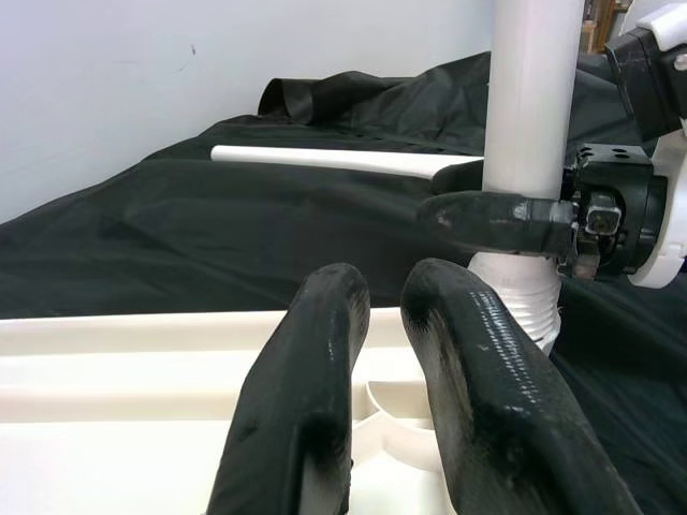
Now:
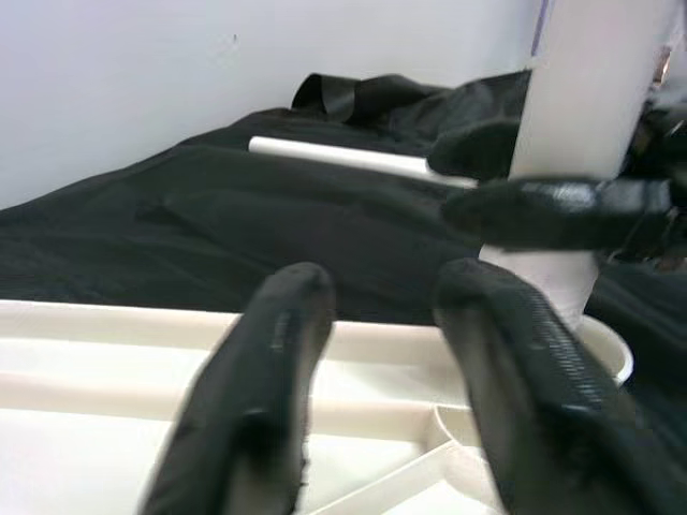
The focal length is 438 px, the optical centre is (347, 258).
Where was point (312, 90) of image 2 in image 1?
[275, 95]
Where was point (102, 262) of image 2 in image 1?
[65, 281]
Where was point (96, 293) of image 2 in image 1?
[58, 311]
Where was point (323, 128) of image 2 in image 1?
[287, 130]
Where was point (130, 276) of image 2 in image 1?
[92, 292]
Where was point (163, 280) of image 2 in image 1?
[124, 293]
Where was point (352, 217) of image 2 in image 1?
[307, 215]
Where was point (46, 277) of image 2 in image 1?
[10, 300]
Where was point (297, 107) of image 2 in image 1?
[263, 113]
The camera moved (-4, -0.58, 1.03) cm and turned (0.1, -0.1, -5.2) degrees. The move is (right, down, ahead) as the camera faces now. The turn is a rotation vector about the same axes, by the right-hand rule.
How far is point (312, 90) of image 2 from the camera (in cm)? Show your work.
Match in image 1: (275, 95)
Lens distortion: small
Corrected for the turn = (275, 95) rotated by (-0.1, 0.1, 5.2) degrees = (291, 90)
Shift in x = 291 - 312 = -21 px
Pixels from centre = 291 - 347 = -56 px
Depth = (focal length · move right - pixels from centre · move ahead) / shift = (438 · (-4) - (-56) · 1.03) / (-21) = (-1752 - (-57.68)) / (-21) = -1694.32 / (-21) = 80.7 cm
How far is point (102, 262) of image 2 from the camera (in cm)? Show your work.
Match in image 1: (65, 281)
Lens distortion: small
Corrected for the turn = (65, 281) rotated by (-0.1, 0.1, 5.2) degrees = (65, 256)
Shift in x = 65 - 102 = -37 px
Pixels from centre = 65 - 347 = -282 px
Depth = (focal length · move right - pixels from centre · move ahead) / shift = (438 · (-4) - (-282) · 1.03) / (-37) = (-1752 - (-290.46)) / (-37) = -1461.54 / (-37) = 39.5 cm
